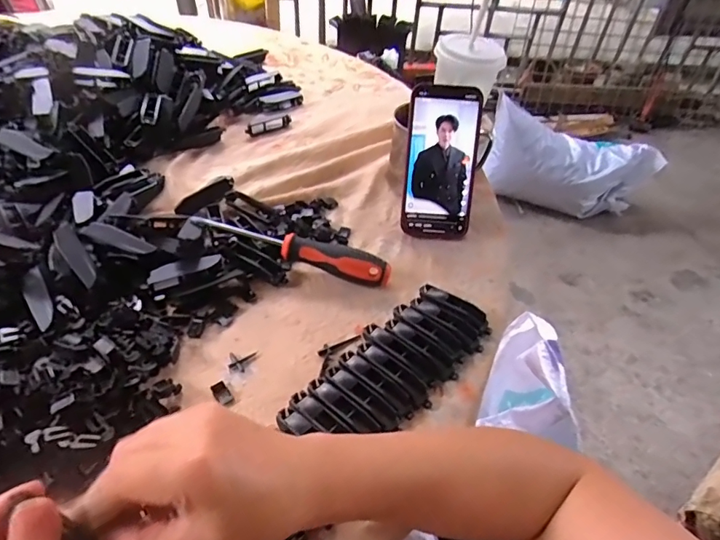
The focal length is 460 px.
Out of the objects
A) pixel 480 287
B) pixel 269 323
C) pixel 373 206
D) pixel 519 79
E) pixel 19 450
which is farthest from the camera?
pixel 519 79

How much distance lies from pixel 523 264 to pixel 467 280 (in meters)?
1.11

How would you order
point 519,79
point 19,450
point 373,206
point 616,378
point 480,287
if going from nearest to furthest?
point 19,450
point 480,287
point 373,206
point 616,378
point 519,79

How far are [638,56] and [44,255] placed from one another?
1.42 meters

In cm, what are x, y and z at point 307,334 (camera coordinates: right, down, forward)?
(-4.8, 5.9, 42.0)

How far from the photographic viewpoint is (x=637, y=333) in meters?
1.37

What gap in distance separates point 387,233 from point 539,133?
102.0 cm

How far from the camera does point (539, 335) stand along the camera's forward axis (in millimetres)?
789

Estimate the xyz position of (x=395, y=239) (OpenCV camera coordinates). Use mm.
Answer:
(40, -33, 512)

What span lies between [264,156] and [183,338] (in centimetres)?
27.9

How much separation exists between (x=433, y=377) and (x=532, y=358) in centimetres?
43.5

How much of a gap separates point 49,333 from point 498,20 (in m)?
1.62

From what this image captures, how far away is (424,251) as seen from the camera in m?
0.50

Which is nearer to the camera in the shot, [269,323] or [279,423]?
[279,423]

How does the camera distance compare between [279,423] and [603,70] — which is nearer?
[279,423]

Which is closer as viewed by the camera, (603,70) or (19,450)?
(19,450)

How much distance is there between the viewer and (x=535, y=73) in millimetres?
1527

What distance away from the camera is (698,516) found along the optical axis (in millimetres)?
997

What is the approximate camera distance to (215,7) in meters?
1.73

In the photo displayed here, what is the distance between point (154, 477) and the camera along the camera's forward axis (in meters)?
0.21

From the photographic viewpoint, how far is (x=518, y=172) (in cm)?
147.6

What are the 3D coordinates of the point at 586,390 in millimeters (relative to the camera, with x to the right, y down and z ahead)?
(621, 330, 1265)

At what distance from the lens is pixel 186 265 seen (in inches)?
17.31
